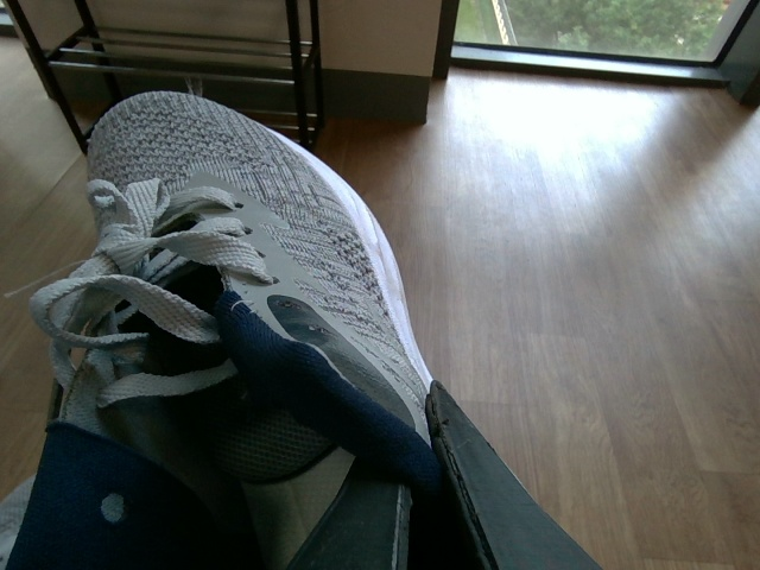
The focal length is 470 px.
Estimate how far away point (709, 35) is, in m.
1.380
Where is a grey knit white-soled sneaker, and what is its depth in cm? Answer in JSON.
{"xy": [233, 311], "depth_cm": 9.4}
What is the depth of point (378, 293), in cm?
13.7
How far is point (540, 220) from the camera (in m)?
0.936
